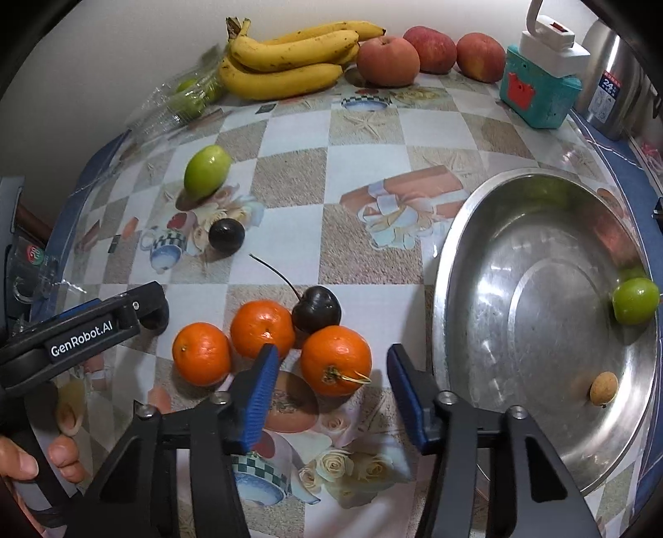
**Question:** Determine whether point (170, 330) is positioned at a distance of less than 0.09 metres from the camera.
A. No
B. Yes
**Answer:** A

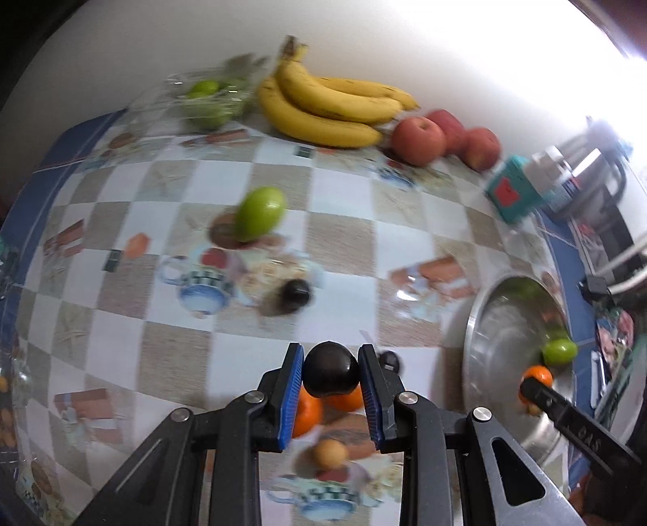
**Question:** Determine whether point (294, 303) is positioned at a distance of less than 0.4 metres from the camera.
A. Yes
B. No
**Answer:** A

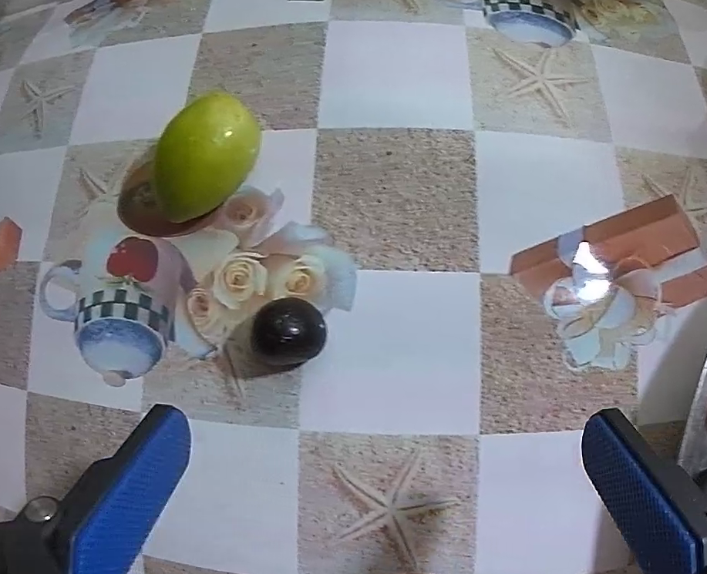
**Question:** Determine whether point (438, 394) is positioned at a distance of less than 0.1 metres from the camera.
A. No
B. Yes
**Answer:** A

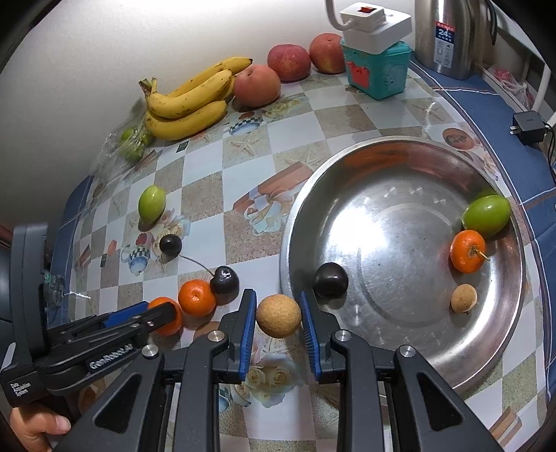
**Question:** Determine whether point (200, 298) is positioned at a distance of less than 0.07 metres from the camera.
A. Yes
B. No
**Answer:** B

